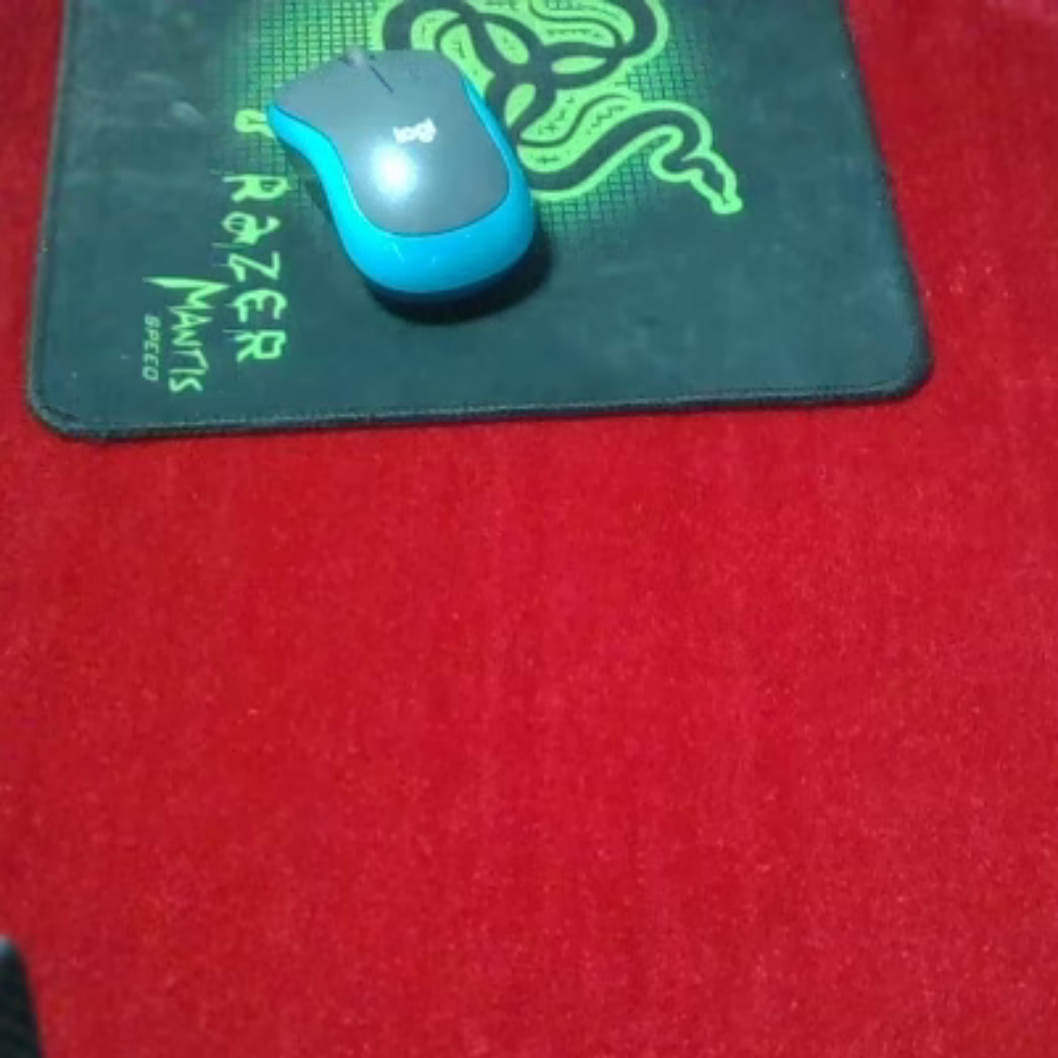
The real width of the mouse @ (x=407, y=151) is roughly 5 cm.
